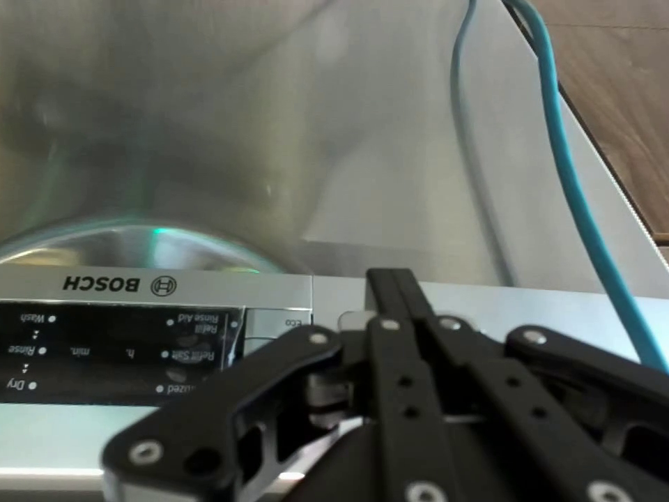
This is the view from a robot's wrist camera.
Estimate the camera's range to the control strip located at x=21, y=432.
19.2 centimetres
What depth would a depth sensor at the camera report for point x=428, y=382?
9.8 centimetres
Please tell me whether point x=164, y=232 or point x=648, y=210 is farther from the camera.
point x=648, y=210
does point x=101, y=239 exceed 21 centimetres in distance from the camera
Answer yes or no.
yes
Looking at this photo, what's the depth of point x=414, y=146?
35.9 centimetres
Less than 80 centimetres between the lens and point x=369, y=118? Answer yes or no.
yes
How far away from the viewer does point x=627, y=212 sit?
32.8 centimetres
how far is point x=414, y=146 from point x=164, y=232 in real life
18.1 centimetres
